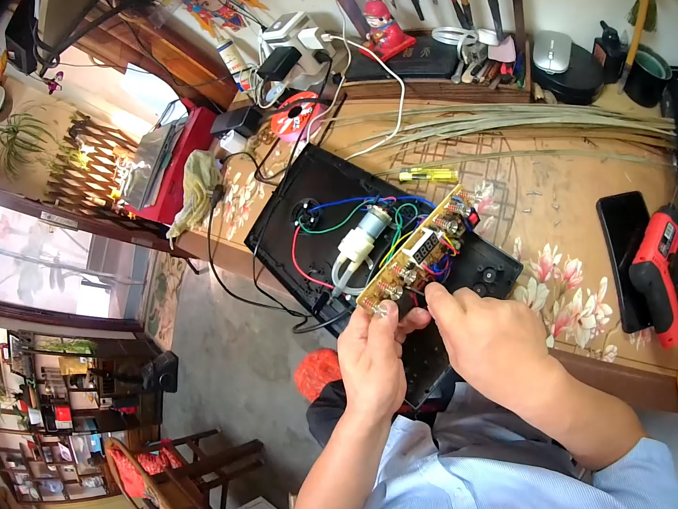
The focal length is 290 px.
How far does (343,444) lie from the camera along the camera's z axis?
0.813 ft

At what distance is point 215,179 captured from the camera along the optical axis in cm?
58.5

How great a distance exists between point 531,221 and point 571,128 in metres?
0.158

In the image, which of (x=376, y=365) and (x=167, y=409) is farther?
(x=167, y=409)

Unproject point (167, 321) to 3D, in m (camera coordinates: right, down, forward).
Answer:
(-1.357, 0.504, 1.947)

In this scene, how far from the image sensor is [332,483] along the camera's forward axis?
0.833 ft

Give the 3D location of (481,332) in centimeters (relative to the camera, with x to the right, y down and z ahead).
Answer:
(10.7, 5.9, 19.5)

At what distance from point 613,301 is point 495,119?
0.276 meters

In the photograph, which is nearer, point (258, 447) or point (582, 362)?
point (582, 362)

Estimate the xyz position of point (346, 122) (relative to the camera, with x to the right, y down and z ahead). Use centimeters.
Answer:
(0.9, -22.2, 45.5)

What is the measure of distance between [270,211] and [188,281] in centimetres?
165.9

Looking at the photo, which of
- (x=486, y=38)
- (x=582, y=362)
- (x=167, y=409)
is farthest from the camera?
(x=167, y=409)

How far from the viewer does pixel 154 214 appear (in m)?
0.602

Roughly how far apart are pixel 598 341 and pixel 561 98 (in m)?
0.370

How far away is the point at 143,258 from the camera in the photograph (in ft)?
6.702

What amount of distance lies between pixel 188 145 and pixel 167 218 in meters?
0.199

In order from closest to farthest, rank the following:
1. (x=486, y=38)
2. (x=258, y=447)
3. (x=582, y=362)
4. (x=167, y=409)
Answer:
(x=582, y=362)
(x=486, y=38)
(x=258, y=447)
(x=167, y=409)

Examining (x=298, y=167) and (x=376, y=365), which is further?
(x=298, y=167)

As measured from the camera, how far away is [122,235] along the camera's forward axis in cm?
154.7

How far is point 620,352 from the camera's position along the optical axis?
7.87 inches

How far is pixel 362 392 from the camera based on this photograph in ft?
0.779

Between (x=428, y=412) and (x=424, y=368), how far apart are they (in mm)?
203

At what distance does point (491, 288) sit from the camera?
275 millimetres
